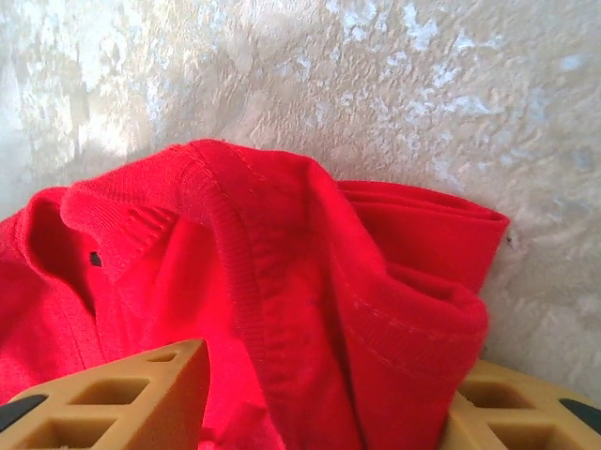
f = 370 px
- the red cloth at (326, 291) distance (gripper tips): 29 mm
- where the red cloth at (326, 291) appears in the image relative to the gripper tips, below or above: above
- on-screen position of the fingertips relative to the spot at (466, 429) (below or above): above
